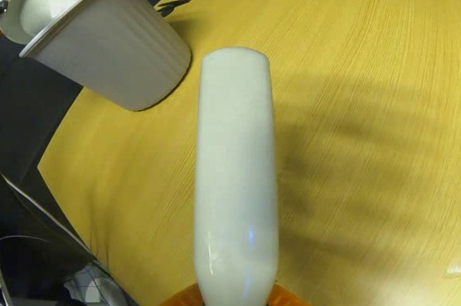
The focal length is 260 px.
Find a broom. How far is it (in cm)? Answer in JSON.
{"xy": [234, 182], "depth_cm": 9.5}
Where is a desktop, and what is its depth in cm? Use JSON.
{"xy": [445, 141], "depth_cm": 19.3}
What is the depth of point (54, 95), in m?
0.718
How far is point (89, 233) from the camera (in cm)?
40.8
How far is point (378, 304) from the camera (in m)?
0.179
